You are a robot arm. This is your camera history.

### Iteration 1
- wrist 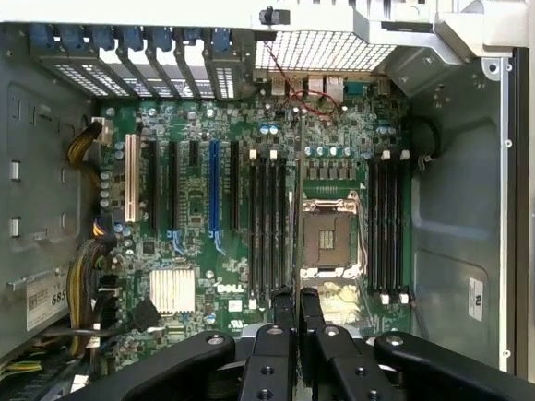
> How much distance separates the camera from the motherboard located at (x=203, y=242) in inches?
14.7 inches
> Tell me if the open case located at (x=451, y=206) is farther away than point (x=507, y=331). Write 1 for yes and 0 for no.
1
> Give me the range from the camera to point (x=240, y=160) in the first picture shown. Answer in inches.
14.7 inches
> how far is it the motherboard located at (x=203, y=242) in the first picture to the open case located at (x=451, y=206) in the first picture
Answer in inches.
9.3 inches

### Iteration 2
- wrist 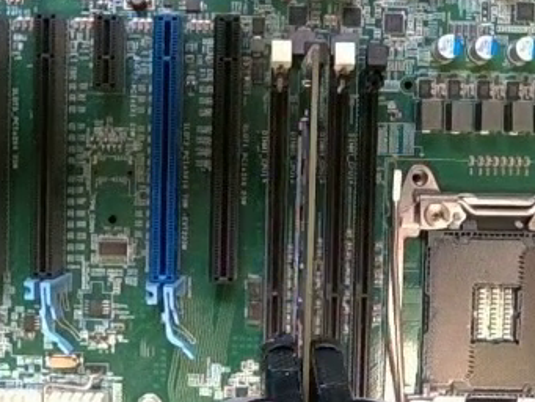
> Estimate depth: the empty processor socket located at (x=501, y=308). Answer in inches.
8.6 inches
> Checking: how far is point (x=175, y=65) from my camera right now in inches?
8.0 inches
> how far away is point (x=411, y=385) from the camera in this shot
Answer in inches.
8.6 inches
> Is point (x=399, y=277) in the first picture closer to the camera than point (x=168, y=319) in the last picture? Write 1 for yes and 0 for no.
0

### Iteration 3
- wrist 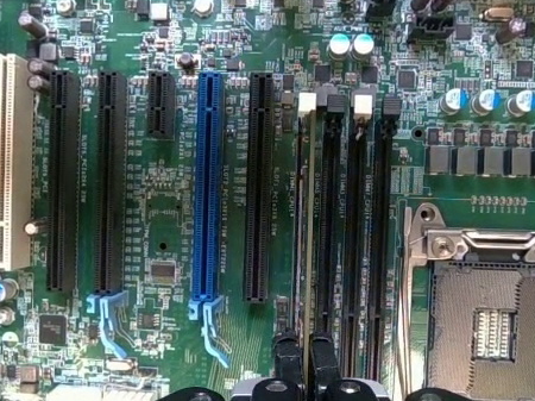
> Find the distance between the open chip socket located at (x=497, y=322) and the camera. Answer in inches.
7.3 inches
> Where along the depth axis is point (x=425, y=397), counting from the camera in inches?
4.0 inches
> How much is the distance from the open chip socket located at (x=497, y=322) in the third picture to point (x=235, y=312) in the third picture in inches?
4.1 inches
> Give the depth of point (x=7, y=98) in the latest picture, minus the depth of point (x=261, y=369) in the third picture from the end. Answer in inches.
3.8 inches

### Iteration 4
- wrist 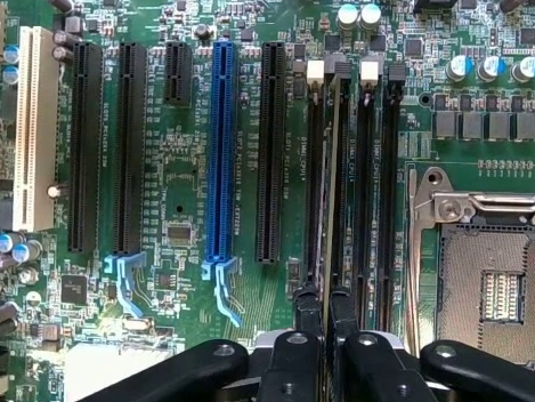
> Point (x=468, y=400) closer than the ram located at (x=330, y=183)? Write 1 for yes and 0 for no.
1
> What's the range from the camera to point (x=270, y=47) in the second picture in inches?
8.5 inches
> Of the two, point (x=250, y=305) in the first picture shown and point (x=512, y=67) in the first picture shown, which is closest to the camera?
point (x=512, y=67) in the first picture shown
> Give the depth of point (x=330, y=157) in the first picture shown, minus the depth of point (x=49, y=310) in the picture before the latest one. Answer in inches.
7.2 inches
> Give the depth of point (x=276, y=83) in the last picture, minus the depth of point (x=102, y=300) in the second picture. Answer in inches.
-1.4 inches
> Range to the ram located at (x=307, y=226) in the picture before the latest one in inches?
7.2 inches
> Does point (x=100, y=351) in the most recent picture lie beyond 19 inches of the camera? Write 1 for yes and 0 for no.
0
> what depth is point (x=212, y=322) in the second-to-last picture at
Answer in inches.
7.1 inches
